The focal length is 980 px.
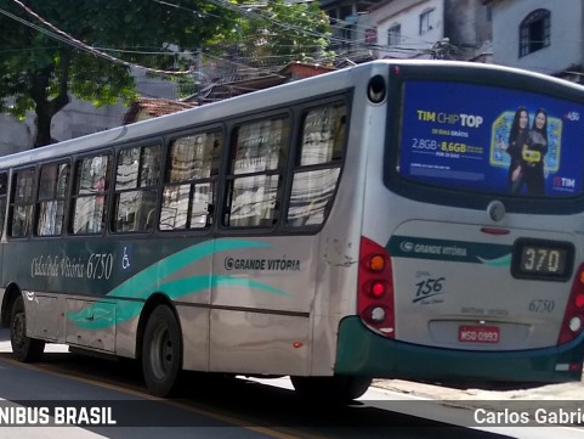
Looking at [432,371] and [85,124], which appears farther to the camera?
[85,124]

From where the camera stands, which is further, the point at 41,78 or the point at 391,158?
the point at 41,78

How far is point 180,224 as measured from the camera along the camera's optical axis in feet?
33.9

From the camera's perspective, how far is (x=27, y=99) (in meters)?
28.0

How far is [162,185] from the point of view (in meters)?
10.8

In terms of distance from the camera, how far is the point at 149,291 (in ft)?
35.2

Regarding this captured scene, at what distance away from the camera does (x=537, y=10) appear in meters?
26.2

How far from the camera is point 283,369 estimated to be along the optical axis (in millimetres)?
8428

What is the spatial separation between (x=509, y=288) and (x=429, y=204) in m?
1.04

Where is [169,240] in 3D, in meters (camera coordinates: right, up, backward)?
(-1.31, -0.22, -10.46)

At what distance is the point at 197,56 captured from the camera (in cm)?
2855

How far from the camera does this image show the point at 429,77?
25.9 feet

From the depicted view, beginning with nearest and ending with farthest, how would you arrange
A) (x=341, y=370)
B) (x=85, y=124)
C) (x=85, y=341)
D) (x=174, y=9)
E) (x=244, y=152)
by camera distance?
(x=341, y=370), (x=244, y=152), (x=85, y=341), (x=174, y=9), (x=85, y=124)

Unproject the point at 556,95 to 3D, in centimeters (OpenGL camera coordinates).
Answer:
(231, 108, -844)

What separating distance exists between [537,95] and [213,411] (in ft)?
14.6

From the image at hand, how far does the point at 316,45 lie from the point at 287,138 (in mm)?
26994

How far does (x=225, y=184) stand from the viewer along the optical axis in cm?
958

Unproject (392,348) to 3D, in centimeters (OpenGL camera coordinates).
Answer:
(80, -102, -770)

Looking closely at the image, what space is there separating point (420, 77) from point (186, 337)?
3.76 metres

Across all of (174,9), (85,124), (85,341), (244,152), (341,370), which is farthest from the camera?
(85,124)

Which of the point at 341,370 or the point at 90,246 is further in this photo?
the point at 90,246

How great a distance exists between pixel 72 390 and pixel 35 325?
267 cm

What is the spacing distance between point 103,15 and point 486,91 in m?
16.8
